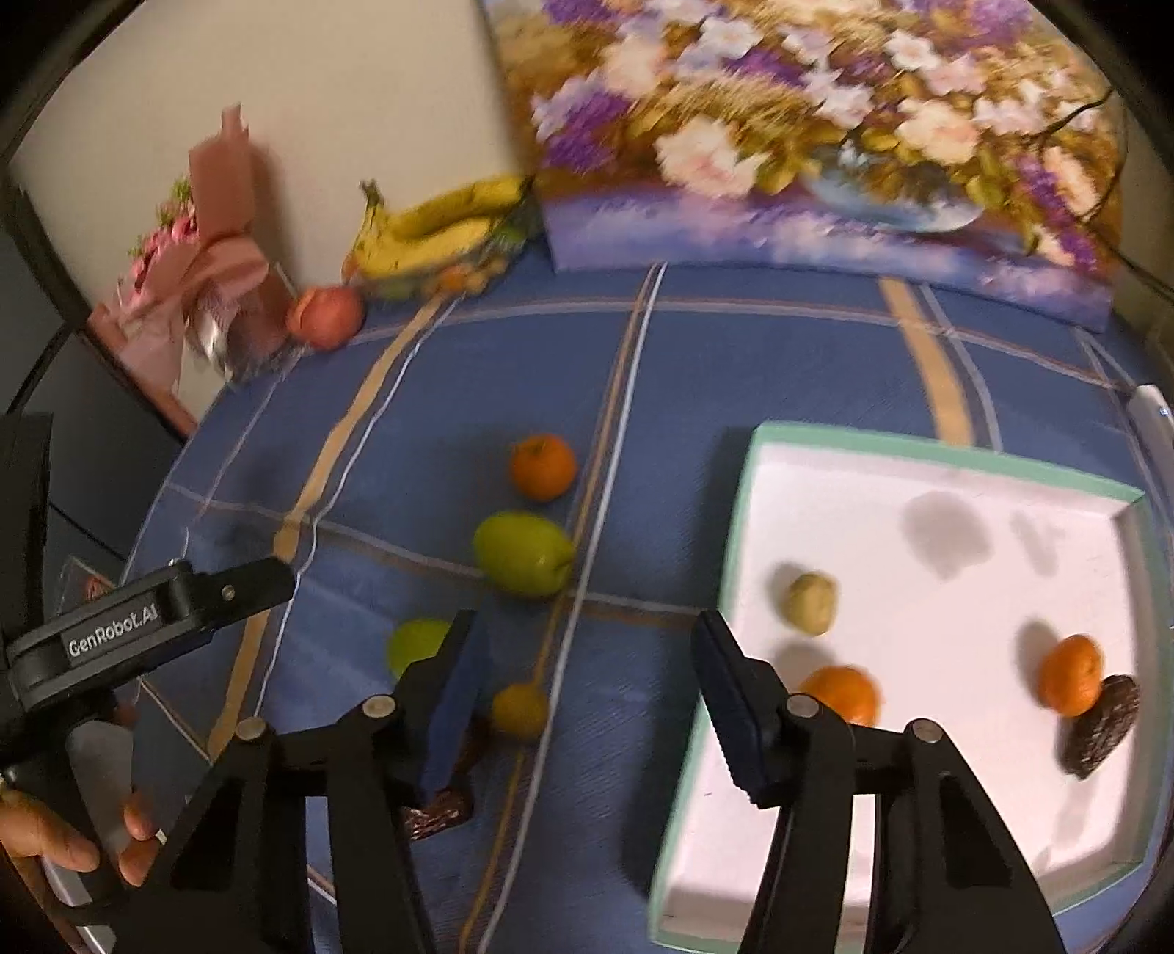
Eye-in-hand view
### How wide do my fingers need to spread to hold the tangerine near <544, 468>? Tell me briefly.
My estimate is 36 millimeters.

### how far the tangerine near <544, 468> from the white tray near <963, 558>
Tell me briefly.
I'd say 227 millimeters.

